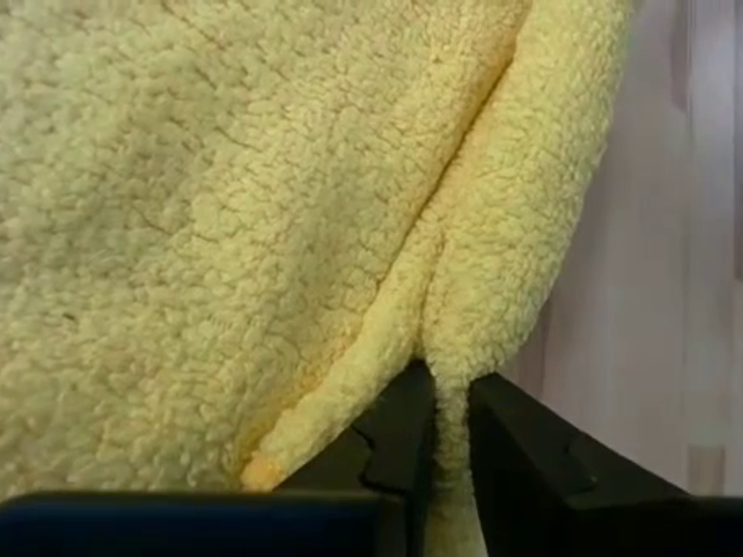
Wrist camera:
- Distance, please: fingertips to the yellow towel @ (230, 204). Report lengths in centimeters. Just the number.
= 5.7
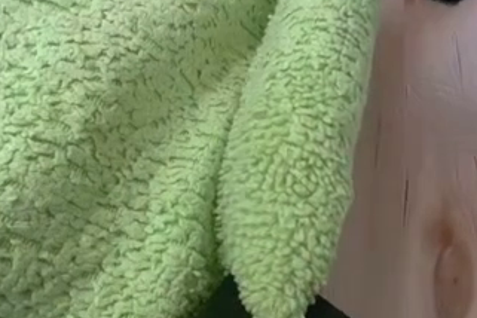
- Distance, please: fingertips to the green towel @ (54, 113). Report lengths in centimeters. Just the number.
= 6.3
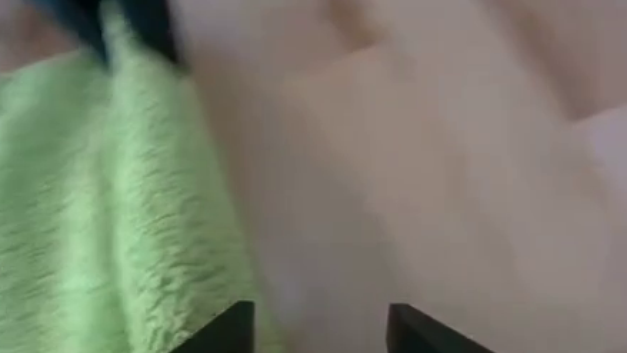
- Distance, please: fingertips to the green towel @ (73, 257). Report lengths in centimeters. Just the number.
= 8.9
